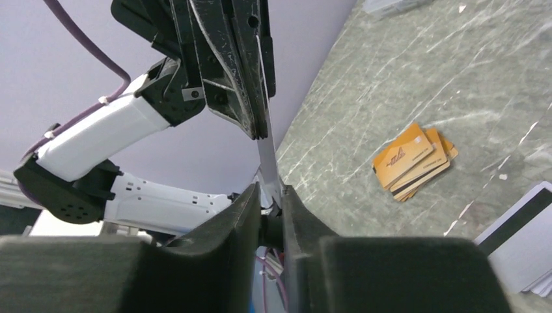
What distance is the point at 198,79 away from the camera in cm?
23.5

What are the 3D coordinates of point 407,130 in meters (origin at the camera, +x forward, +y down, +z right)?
(0.395, -0.035, 0.178)

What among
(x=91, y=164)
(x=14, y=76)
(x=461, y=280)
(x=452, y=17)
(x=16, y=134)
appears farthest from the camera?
(x=16, y=134)

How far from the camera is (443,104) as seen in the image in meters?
0.376

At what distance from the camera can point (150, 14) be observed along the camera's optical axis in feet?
0.853

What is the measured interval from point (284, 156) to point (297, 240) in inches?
26.38

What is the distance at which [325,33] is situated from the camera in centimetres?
71.6

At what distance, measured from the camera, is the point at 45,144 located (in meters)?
0.358

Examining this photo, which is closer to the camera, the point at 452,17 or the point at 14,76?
the point at 452,17

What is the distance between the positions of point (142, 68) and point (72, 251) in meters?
0.706

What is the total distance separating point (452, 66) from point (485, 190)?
0.180m

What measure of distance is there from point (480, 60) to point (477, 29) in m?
0.050

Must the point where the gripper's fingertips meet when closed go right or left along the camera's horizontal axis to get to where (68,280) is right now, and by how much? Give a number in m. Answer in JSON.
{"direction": "left", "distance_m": 0.017}

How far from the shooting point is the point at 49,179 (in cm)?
35.9

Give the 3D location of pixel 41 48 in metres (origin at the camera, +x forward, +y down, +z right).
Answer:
(0.580, -0.221, -0.498)

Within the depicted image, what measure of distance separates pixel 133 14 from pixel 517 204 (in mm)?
404

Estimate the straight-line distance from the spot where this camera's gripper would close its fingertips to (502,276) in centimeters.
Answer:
25.0

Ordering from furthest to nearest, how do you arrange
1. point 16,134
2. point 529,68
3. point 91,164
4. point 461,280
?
1. point 16,134
2. point 91,164
3. point 529,68
4. point 461,280

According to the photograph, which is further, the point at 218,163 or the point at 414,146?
the point at 218,163

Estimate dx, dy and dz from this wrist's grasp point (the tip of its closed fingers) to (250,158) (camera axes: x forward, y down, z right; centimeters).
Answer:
(68.0, -1.0, -8.3)

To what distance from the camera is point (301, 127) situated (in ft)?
2.336

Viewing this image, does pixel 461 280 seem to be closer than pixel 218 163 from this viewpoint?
Yes

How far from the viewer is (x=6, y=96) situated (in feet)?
1.973

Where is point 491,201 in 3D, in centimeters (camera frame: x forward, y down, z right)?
(28.9, 4.7, 21.8)

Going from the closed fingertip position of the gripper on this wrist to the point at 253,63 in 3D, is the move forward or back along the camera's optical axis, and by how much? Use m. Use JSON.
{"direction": "forward", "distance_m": 0.034}

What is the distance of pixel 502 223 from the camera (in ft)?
0.876

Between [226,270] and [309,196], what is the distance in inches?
20.75
